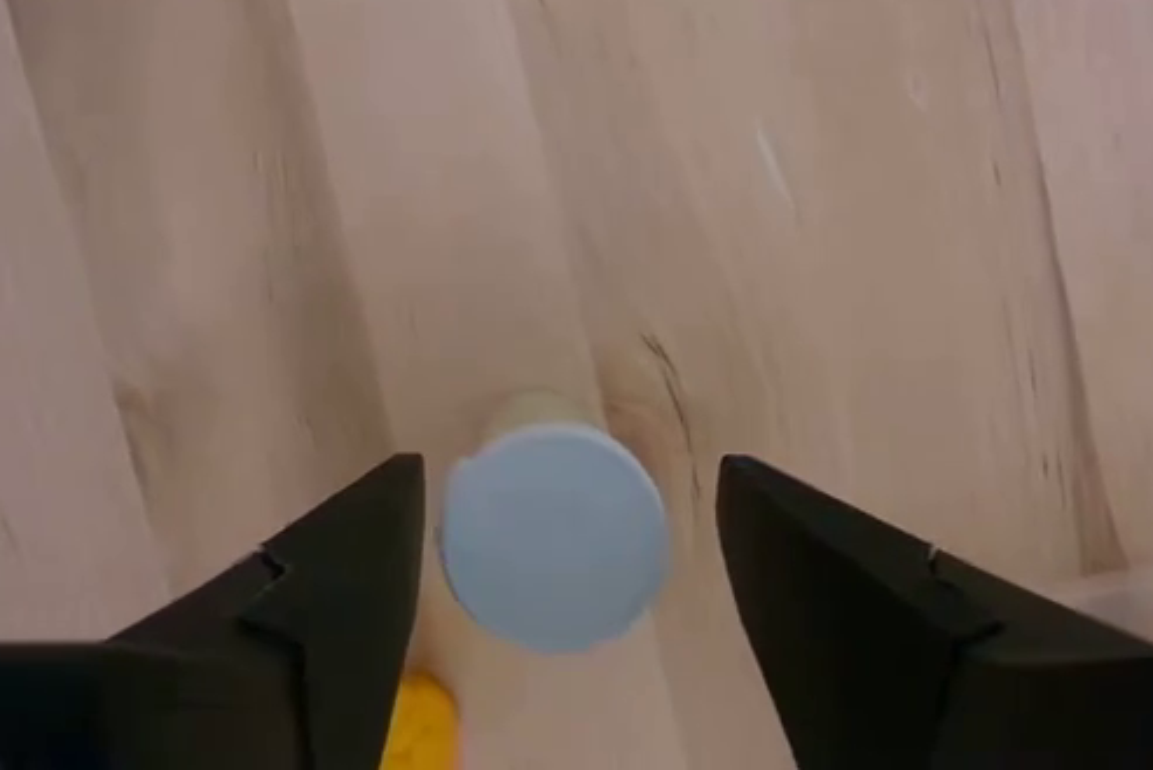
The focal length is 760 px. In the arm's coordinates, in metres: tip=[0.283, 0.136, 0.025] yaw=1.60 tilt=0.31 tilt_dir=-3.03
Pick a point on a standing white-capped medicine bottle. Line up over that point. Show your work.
Standing white-capped medicine bottle: at (553, 537)
Spot straight below the gripper: (583, 483)
Offset right in the picture ~ -0.005 m
Offset up in the picture ~ 0.000 m
Picture right, in the arm's axes = (cos(yaw), sin(yaw)) = (cos(1.60), sin(1.60)) = (-0.029, 1.000)
Picture up, in the arm's axes = (-sin(yaw), cos(yaw)) = (-1.000, -0.029)
Move = offset right * picture right + offset up * picture up = -0.005 * (-0.029, 1.000) + 0.000 * (-1.000, -0.029) = (0.000, -0.005) m
Goal = tip + move = (0.283, 0.136) + (0.000, -0.005) = (0.283, 0.131) m
Distance to move = sqrt(0.000**2 + (-0.005)**2) = 0.005 m
Lined up before moving (within 0.02 m)? 0.005 < 0.02, so yes
